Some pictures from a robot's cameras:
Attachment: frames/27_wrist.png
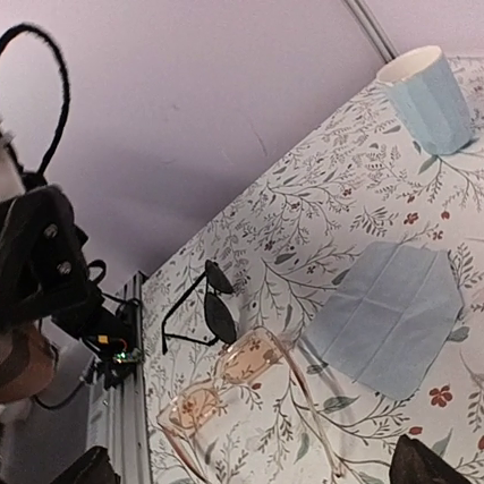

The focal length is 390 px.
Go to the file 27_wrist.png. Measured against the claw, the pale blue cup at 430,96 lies right.
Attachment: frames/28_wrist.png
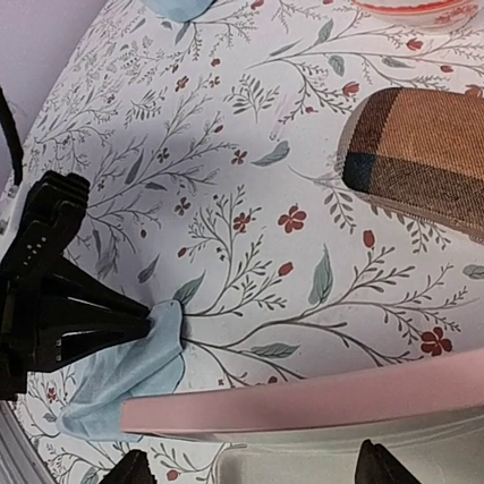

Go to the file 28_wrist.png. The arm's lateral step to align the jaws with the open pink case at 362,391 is 2.8 cm right.
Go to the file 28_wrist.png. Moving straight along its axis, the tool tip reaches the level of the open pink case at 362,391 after 0.9 cm.
